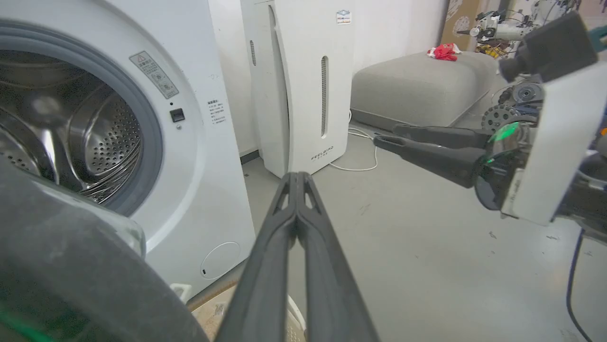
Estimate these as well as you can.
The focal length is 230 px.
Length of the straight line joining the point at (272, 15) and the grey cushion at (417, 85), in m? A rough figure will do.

Somewhere around 0.83 meters.

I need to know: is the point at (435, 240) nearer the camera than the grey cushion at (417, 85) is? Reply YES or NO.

YES

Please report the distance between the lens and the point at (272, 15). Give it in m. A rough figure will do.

The camera is 0.65 meters from the point at (272, 15).

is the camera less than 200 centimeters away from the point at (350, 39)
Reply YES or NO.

YES

